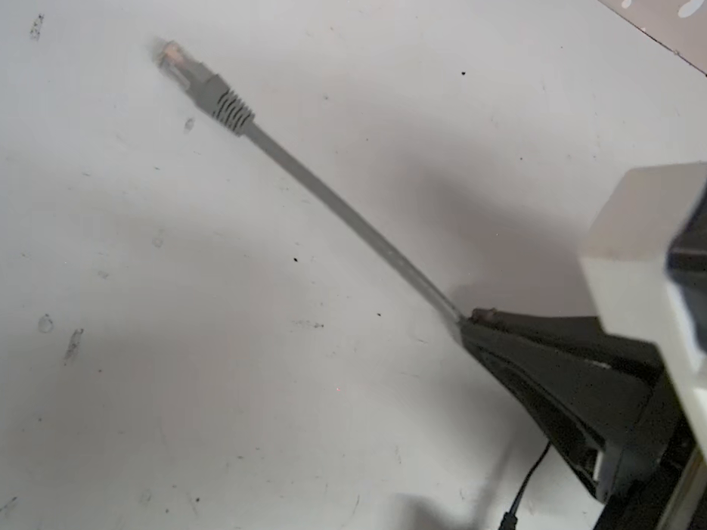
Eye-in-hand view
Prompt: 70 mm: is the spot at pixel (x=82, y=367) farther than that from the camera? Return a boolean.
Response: True

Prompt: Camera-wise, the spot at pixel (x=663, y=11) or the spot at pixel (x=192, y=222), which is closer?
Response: The spot at pixel (x=192, y=222).

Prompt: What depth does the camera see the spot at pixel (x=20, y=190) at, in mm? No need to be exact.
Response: 171 mm.

